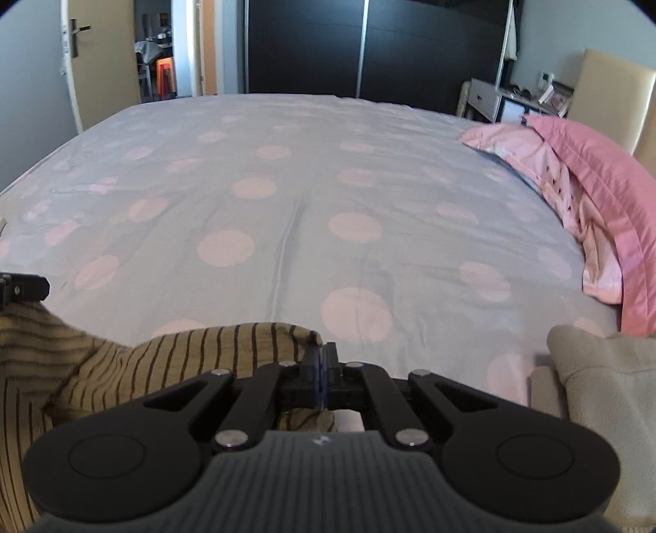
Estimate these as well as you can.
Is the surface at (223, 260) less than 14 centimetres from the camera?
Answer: nope
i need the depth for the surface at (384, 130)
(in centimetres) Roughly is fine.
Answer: approximately 68 centimetres
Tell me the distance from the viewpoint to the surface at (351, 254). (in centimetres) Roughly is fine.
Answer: approximately 35 centimetres
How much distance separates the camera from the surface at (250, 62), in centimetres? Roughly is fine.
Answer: approximately 153 centimetres
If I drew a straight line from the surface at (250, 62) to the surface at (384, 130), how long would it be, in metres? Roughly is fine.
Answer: approximately 1.43 metres
